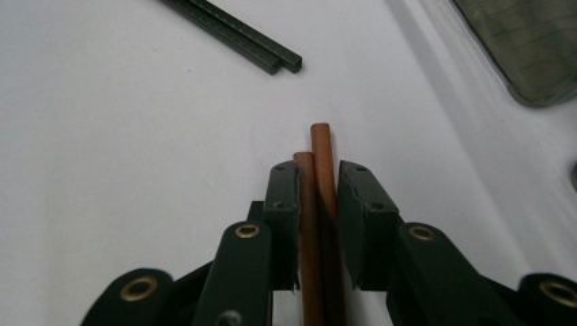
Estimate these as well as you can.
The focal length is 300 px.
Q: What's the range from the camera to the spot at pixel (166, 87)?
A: The spot at pixel (166, 87) sits about 13.2 centimeters away.
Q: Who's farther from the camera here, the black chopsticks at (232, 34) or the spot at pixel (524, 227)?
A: It's the black chopsticks at (232, 34).
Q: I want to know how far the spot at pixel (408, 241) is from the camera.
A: Looks like 6.3 centimeters.
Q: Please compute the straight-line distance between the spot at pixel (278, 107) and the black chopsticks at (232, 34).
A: Roughly 4.2 centimeters.
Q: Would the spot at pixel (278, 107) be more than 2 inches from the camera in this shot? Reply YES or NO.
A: YES
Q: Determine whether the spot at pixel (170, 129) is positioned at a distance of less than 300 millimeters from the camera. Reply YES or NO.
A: YES
